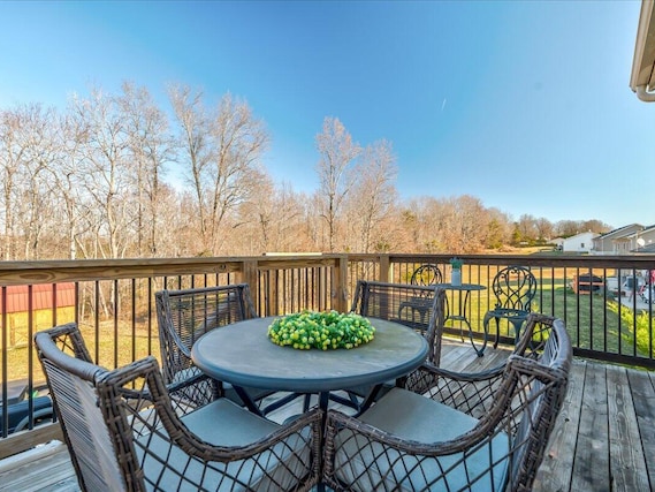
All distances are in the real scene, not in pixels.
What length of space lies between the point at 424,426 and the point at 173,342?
1.44m

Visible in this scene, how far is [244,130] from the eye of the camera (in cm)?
1150

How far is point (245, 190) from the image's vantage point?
11627mm

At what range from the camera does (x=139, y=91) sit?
10.1 meters

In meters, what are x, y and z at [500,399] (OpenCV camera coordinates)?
(0.44, 0.39, 0.84)

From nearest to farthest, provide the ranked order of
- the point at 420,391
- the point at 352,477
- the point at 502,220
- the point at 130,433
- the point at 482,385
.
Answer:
the point at 130,433 < the point at 352,477 < the point at 420,391 < the point at 482,385 < the point at 502,220

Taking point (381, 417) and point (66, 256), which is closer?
point (381, 417)

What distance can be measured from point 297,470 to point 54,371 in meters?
0.79

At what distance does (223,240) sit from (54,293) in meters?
9.42

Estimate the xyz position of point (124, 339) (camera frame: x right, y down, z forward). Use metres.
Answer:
(-5.74, 2.63, 9.28)

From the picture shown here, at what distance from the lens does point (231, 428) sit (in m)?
1.30

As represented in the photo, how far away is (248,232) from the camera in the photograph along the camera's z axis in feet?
38.8

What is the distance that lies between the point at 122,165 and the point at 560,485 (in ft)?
38.6

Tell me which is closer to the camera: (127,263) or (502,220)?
(127,263)

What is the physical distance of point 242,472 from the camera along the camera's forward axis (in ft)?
3.42

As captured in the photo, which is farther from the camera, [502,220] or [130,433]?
[502,220]

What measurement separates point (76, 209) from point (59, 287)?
14.2 feet

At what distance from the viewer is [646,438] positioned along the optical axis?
82.8 inches

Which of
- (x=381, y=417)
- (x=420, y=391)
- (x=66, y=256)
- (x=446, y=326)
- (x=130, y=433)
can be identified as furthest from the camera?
(x=66, y=256)

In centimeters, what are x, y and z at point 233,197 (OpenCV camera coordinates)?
(-330, -170, 1149)

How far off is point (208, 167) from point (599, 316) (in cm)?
1415

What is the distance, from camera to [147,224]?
10.5m

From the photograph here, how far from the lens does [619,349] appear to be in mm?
3455
